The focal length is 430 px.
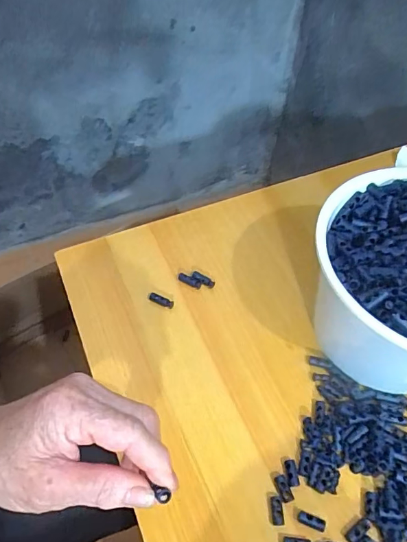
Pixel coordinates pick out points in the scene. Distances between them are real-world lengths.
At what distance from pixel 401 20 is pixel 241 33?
0.321 meters

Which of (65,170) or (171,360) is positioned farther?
(65,170)

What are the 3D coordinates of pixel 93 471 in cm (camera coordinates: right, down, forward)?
(-6.0, 11.0, 23.3)

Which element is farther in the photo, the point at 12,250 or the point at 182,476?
the point at 12,250

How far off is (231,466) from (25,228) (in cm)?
88.6

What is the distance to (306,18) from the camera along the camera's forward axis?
89.9cm

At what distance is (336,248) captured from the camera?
32.2 cm

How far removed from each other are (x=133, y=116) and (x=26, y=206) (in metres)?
0.326

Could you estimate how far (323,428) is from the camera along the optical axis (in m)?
0.334

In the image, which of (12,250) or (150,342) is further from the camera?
(12,250)

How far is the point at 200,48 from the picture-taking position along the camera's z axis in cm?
88.7

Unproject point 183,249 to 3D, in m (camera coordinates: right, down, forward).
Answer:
(-0.021, -0.022, 0.445)

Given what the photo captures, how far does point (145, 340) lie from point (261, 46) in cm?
78.7

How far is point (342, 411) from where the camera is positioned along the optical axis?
34.2 centimetres

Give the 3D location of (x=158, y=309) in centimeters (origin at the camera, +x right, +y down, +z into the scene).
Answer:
(-4.3, 3.7, 40.3)

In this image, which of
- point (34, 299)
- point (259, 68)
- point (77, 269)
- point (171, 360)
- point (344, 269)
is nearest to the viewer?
point (344, 269)

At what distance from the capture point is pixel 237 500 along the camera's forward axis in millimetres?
309

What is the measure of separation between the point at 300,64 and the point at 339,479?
0.899 metres

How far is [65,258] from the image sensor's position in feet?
1.433

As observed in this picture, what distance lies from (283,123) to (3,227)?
28.66 inches

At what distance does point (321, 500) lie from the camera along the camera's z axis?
0.309 m

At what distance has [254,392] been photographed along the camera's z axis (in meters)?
0.360

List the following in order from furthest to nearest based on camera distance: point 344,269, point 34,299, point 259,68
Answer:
point 259,68 → point 34,299 → point 344,269
